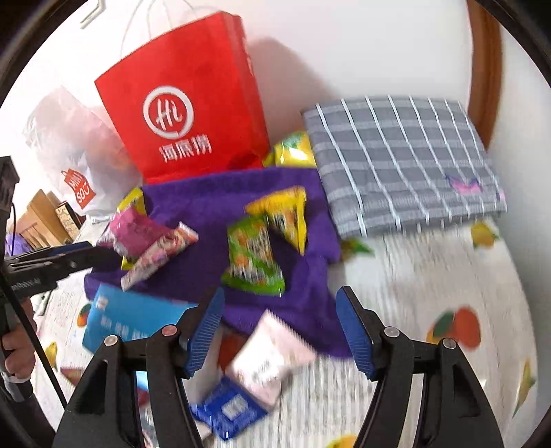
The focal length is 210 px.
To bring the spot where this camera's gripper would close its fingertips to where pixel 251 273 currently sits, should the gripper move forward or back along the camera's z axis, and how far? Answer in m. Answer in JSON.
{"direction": "forward", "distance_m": 0.070}

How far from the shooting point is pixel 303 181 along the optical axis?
27.3 cm

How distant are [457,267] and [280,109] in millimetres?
380

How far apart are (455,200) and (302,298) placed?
0.802 ft

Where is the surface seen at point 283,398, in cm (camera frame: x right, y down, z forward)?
(0.3, 14.4, 14.6)

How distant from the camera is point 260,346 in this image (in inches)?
6.04

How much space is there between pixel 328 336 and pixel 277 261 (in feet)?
0.34

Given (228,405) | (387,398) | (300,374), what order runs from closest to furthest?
(387,398) → (228,405) → (300,374)

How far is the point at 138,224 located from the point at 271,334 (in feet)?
0.71

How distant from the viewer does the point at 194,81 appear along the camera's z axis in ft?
0.65

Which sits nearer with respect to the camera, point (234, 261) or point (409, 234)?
point (234, 261)

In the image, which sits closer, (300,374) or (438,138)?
(300,374)

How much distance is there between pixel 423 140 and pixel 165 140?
1.335ft

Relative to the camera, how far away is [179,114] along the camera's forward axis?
0.23 m

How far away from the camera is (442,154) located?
0.824ft

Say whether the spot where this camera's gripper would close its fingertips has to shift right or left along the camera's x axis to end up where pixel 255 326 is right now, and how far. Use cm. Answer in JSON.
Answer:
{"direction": "left", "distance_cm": 2.3}

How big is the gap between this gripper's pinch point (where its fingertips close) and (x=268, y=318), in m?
0.05

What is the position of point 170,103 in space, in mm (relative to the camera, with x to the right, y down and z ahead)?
(-147, -176, 218)

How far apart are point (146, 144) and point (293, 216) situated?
0.870 ft

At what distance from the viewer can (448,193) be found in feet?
0.73

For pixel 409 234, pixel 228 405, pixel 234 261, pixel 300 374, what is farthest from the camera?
pixel 409 234

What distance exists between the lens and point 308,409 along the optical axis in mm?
136

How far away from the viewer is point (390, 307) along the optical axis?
18.3cm

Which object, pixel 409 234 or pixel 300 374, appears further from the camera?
pixel 409 234

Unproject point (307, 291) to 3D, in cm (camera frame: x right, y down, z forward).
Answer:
(2.4, 5.0, 18.2)

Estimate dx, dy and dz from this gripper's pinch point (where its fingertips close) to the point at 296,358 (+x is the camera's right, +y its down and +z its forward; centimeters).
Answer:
(1.1, 5.9, 1.4)

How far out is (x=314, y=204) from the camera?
9.56 inches
